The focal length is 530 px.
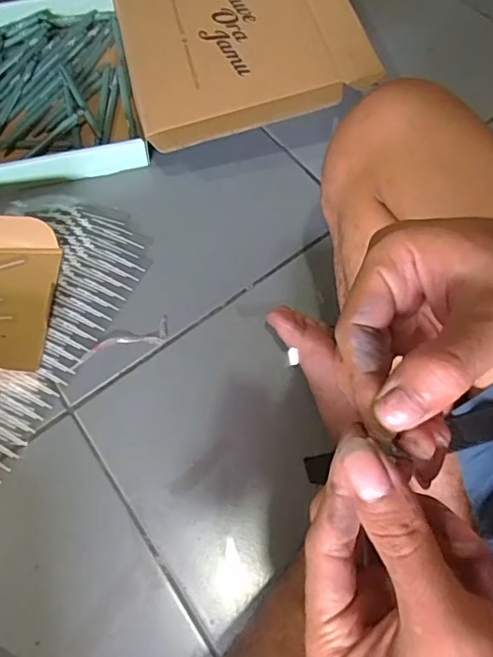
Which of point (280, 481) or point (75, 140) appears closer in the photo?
point (280, 481)

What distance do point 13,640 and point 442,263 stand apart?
0.512 meters

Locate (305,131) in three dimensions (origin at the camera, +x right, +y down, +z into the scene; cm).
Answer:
(7.6, -25.9, 68.4)

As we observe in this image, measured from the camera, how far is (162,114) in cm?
63.6

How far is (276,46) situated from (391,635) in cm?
65.9

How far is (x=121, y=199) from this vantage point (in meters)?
0.658

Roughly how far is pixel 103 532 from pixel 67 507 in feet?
0.144

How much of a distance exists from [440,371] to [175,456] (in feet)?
1.332

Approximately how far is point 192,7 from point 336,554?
722 millimetres

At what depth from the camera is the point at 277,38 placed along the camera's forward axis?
66.6 cm

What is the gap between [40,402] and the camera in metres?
0.568

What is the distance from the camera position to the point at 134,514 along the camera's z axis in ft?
1.764

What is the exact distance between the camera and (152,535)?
0.534 metres

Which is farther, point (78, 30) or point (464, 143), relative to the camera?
point (78, 30)

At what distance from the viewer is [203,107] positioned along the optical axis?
637 mm

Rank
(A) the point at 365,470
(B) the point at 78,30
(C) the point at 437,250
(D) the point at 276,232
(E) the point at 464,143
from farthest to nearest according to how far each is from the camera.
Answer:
(B) the point at 78,30 → (D) the point at 276,232 → (E) the point at 464,143 → (C) the point at 437,250 → (A) the point at 365,470

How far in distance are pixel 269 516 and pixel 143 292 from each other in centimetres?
27.6

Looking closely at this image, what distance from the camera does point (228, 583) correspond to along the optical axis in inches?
20.61

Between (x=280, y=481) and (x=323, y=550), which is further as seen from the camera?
(x=280, y=481)

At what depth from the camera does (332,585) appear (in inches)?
8.30

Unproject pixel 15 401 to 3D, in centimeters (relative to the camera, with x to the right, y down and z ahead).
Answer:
(-24.8, 7.7, 56.8)

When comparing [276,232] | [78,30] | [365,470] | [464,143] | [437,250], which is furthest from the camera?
[78,30]

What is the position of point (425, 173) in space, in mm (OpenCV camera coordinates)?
(136, -120, 409)
